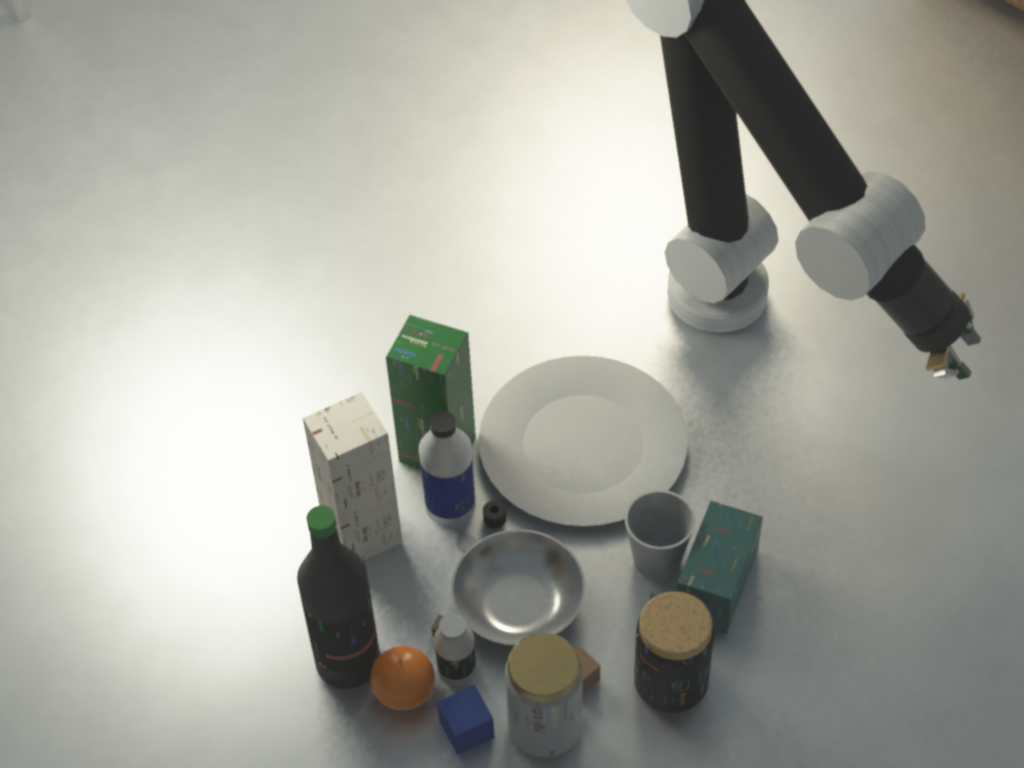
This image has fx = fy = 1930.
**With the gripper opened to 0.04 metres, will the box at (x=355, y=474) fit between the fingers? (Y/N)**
N

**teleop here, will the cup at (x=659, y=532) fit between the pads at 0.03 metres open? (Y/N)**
N

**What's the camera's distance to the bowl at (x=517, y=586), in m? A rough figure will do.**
Its depth is about 2.3 metres.

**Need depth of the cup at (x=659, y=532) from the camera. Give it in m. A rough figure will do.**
Maybe 2.3 metres.

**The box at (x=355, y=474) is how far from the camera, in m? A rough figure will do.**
Estimated at 2.2 metres.

